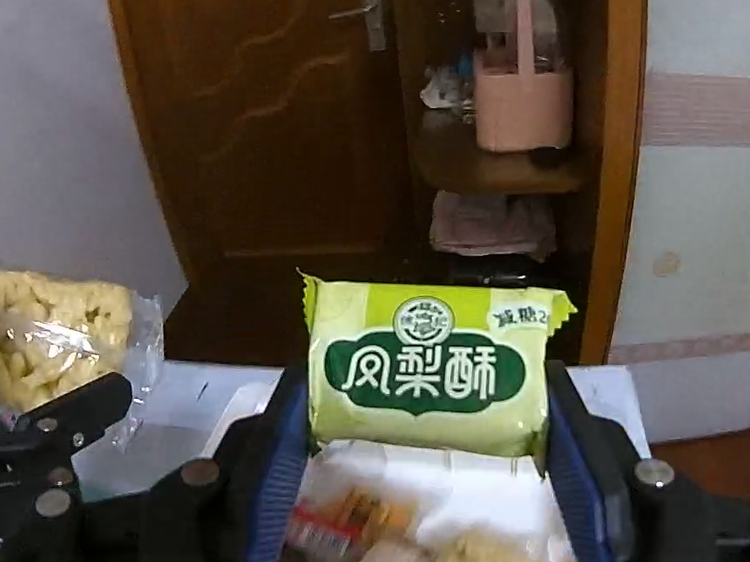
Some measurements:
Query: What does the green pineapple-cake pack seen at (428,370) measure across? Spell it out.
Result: three centimetres
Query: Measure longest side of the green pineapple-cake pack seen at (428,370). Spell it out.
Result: five centimetres
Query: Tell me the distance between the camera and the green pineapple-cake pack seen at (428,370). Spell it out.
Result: ten centimetres
